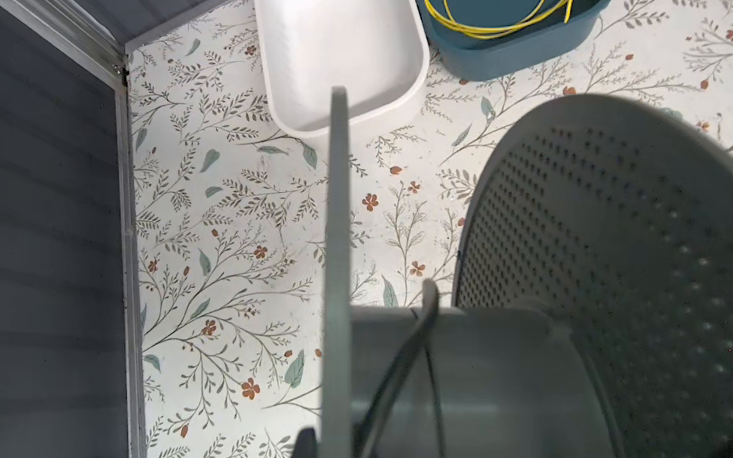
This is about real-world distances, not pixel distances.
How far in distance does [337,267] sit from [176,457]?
1.487ft

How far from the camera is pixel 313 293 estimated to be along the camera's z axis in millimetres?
447

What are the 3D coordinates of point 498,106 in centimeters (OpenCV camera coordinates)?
(12.7, -11.4, 44.5)

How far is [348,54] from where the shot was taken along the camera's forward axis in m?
0.503

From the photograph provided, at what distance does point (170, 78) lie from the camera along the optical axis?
22.44 inches

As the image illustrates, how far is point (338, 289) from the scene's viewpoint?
74mm

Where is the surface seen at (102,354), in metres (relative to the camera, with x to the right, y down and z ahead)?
(-0.303, 0.133, 0.499)

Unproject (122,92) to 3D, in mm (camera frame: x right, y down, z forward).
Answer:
(-359, -188, 618)

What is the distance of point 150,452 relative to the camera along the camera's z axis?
0.447 m

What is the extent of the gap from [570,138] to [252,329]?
1.273 ft

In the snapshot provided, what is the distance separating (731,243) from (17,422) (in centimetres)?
51.4

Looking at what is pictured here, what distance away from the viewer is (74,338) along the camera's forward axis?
1.543 ft

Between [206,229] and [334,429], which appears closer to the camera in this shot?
[334,429]

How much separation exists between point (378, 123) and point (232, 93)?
0.219m

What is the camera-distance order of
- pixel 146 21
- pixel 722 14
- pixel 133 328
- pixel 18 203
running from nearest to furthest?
pixel 722 14, pixel 18 203, pixel 133 328, pixel 146 21

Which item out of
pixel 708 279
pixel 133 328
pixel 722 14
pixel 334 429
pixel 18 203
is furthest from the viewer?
pixel 133 328

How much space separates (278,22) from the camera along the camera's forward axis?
51.8 centimetres

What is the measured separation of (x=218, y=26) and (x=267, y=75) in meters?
0.192

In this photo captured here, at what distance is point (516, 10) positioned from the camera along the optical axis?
460 mm

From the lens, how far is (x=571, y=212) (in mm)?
123

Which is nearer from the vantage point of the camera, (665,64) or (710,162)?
(710,162)

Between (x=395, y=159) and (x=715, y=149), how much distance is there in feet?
1.256
